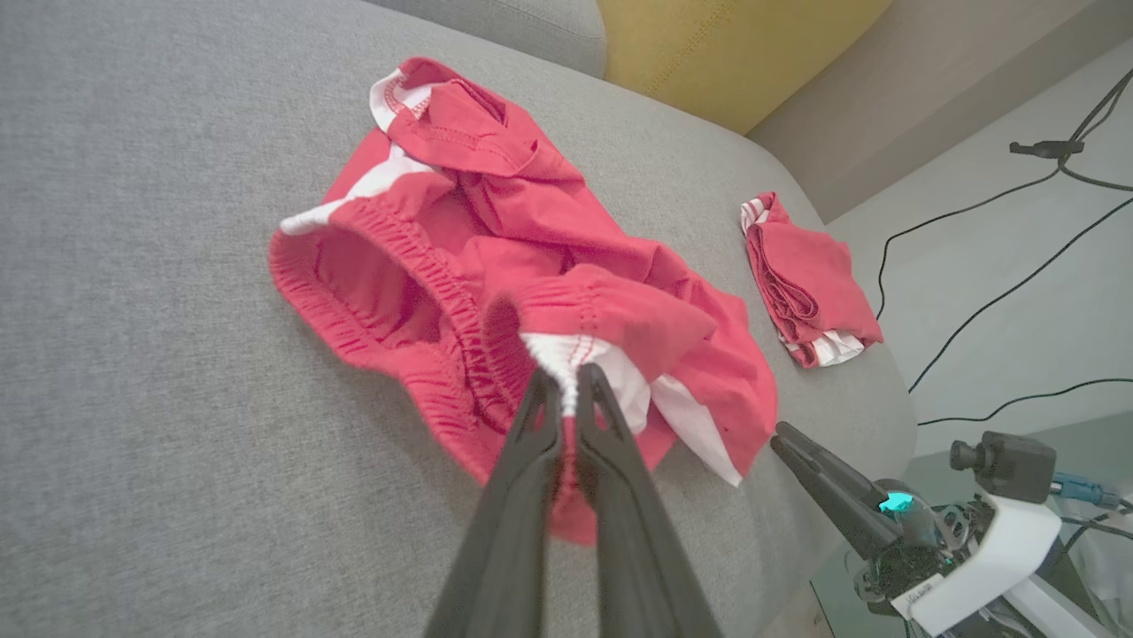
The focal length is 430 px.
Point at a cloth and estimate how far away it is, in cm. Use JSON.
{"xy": [816, 302], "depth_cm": 36.6}
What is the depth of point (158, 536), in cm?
12.9
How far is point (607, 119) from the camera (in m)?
0.38
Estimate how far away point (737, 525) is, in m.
0.28
